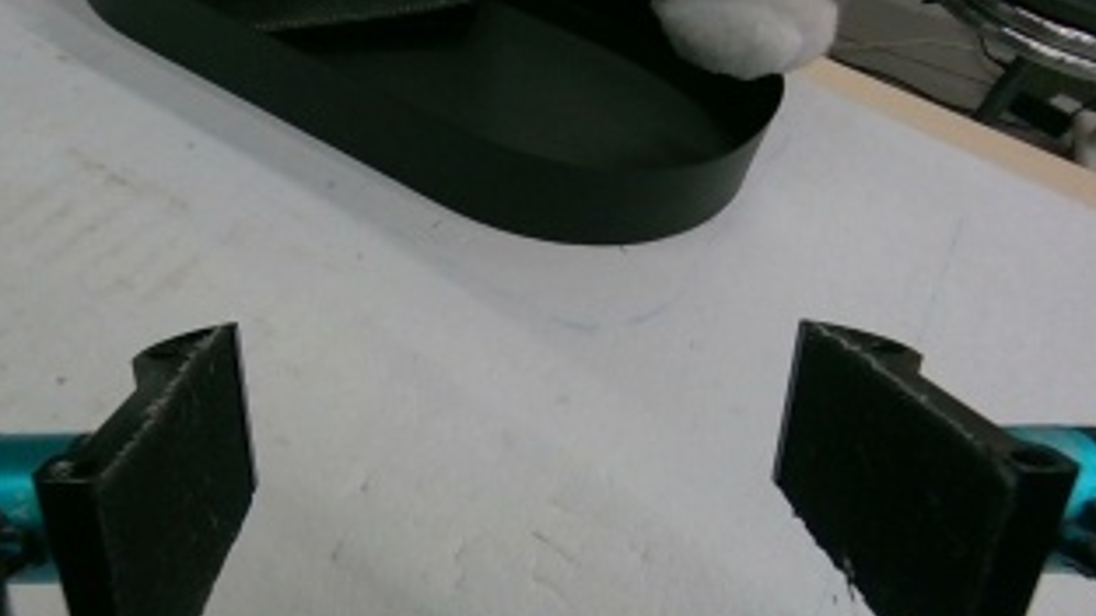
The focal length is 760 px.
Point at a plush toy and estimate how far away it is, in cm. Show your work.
Location: (747, 36)
Edge pixels: (670, 35), (831, 35)
Apparent span = 831 - 670 = 161 px
Real span: about 5.5 cm
Depth = focal length * real span / apparent span = 760 * 5.5 / 161 = 26.0 cm
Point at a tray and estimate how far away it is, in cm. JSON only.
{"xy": [533, 113], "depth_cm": 29.0}
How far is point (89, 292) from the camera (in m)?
0.21
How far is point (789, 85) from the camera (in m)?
0.33
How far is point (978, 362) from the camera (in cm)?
23.6
